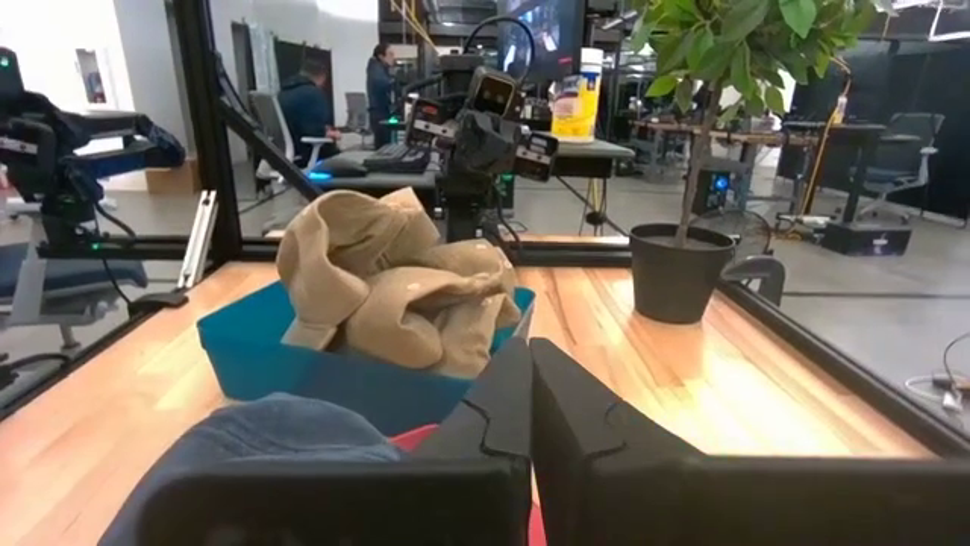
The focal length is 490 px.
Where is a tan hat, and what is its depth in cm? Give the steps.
Pixel: (328, 293)
Opposite edges: (315, 201), (329, 341)
Size in the image = sqrt((329 - 315)**2 + (341 - 201)**2) = 141 px
True size ~ 10.2 cm
Distance = focal length * true size / size in the image = 490 * 10.2 / 141 = 35.4 cm
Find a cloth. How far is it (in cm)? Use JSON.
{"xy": [284, 426], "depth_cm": 17.9}
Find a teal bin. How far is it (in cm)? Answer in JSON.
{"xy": [402, 396], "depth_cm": 35.7}
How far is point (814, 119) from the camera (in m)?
4.673
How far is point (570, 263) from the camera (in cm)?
79.1
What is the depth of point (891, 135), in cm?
442.4
